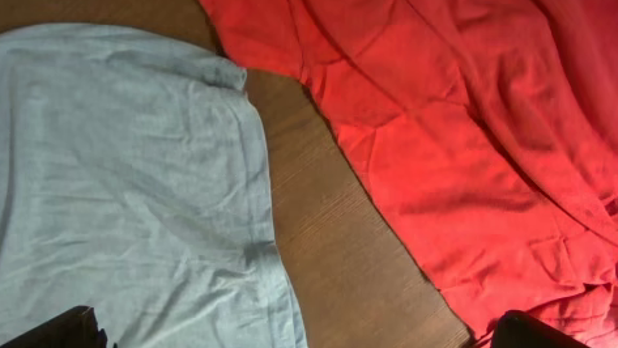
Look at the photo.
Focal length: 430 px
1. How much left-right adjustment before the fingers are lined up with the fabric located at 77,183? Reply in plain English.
To line the gripper up with the fabric located at 77,183, it needs to move 19.3 cm to the left.
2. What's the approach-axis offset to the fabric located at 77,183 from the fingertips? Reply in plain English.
The fingertips would come level with the fabric located at 77,183 after a forward move of 26.1 cm.
